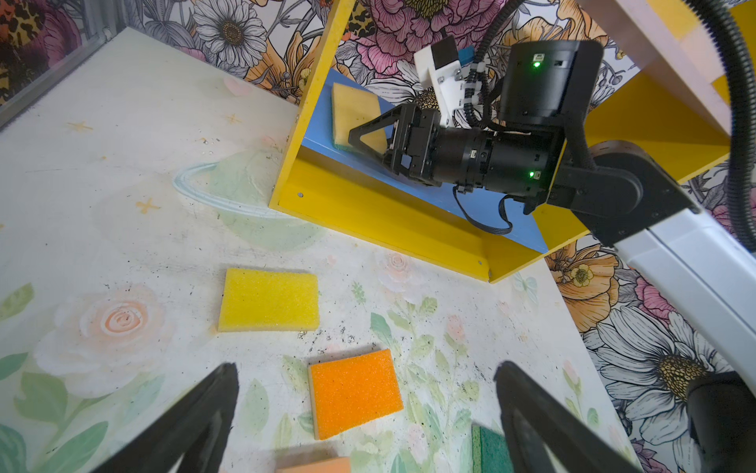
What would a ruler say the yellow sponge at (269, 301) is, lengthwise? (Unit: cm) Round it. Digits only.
11
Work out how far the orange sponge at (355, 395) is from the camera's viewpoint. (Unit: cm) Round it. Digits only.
32
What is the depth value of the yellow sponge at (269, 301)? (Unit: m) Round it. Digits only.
0.33
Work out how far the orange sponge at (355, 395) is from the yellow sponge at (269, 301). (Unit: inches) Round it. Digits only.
6
